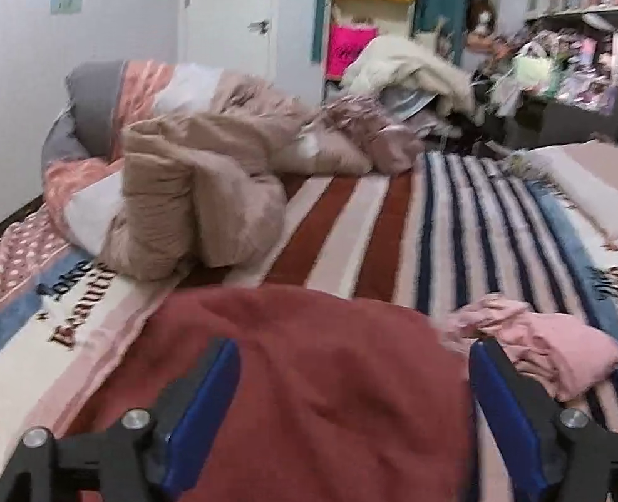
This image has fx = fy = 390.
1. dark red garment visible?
Yes
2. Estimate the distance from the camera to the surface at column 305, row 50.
2.831m
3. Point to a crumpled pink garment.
column 550, row 342
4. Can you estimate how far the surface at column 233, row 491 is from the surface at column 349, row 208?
0.828m
